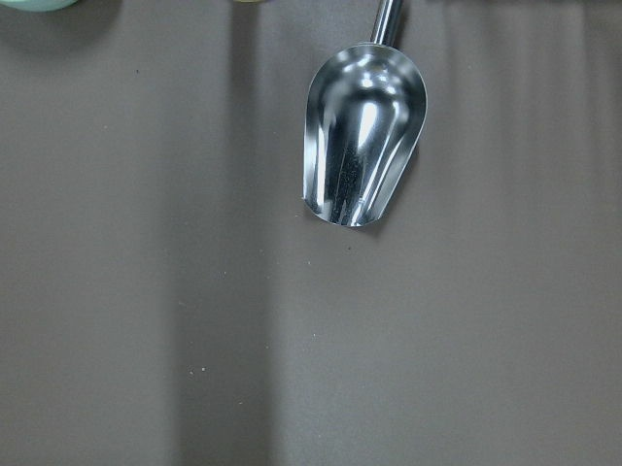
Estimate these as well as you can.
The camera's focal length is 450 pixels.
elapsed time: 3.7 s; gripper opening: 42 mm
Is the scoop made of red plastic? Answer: No, the scoop is shiny silver metal.
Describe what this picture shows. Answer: A shiny metal scoop lies on a plain grey-brown surface, with a pale green object partly visible in the top left corner and a bit of something yellowish at the top edge.
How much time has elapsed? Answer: The elapsed time is 3.7 s.
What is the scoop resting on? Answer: The scoop is resting on a flat grey-brown surface.
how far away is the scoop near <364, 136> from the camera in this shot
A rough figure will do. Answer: Approximately 377 millimeters
